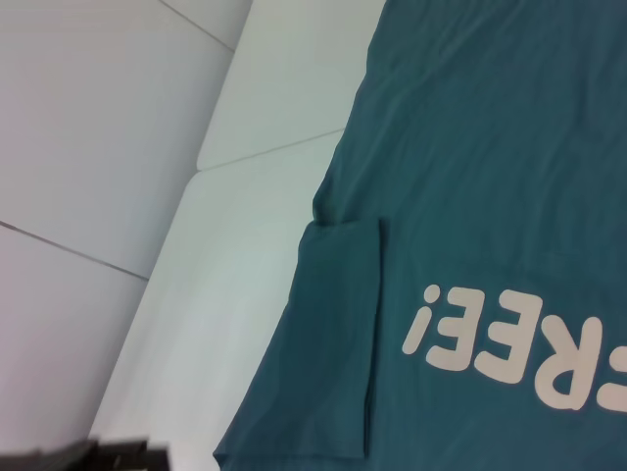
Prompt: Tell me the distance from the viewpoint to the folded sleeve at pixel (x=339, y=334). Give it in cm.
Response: approx. 46.6 cm

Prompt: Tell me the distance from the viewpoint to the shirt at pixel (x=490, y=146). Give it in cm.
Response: approx. 42.2 cm

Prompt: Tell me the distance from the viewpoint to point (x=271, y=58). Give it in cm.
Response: approx. 80.8 cm

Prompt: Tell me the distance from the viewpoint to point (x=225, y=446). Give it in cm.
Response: approx. 52.6 cm

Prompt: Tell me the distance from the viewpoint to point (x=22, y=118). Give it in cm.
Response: approx. 78.3 cm

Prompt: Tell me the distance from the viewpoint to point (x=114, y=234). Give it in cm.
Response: approx. 86.6 cm

